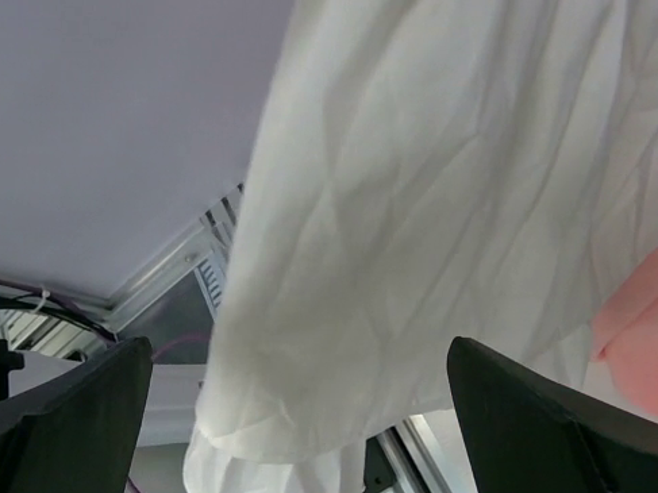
1. Checking: how far is the point at 291,10 from my camera right now (m)?
0.534 metres
2. What's the straight distance from the point at 504,365 over to the point at 126,459 (m)?
0.093 metres
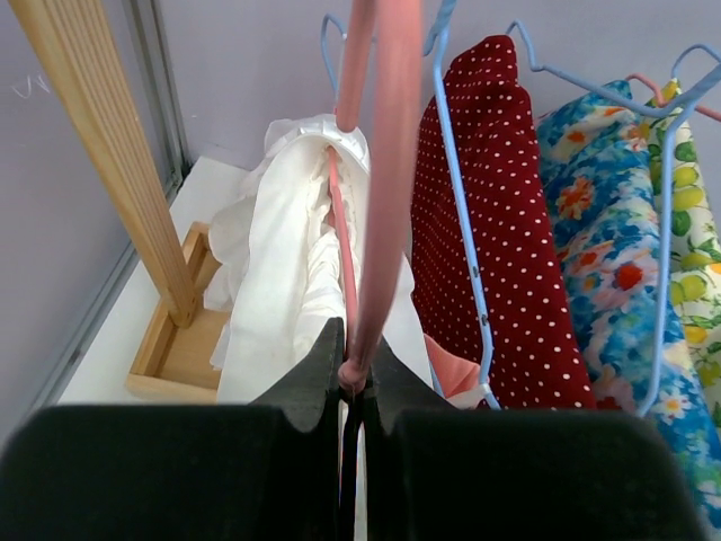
3. Checking: how far is the red dotted garment near 496,227 from my camera right now (m)?
0.329 metres
4. What's the straight distance from the red dotted garment near 496,227 over to the point at 277,118 (m)?
0.414 metres
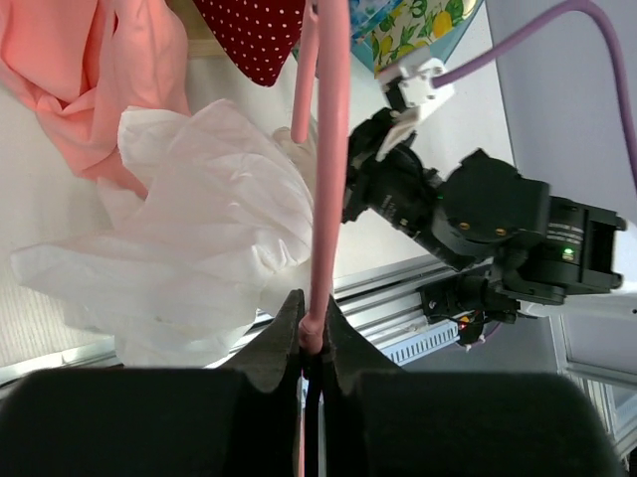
5. Checking: how far is the point at 573,88 from my camera right now (m)?
0.773 metres
6. What's the straight distance from the point at 34,72 over to the point at 583,319 (m)?
1.060 metres
